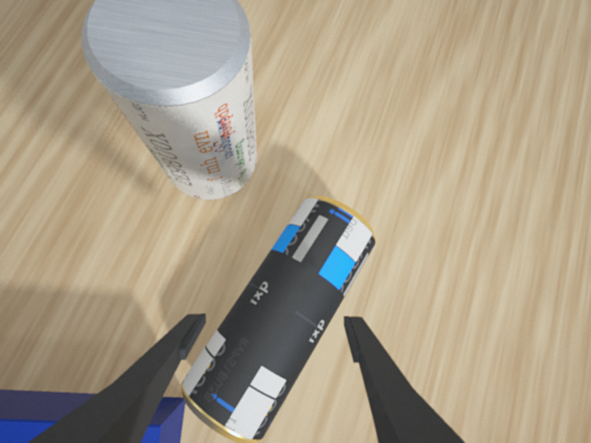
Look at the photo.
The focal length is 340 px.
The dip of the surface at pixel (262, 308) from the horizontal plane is 25 deg.
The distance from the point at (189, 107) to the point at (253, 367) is 12.4 centimeters.
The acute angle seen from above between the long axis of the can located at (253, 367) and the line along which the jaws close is 58 deg.
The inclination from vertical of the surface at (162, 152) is 0 deg.
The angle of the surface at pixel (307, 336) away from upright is 49 deg.
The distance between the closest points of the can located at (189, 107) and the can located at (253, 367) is 4.3 centimeters.
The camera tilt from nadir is 16 deg.
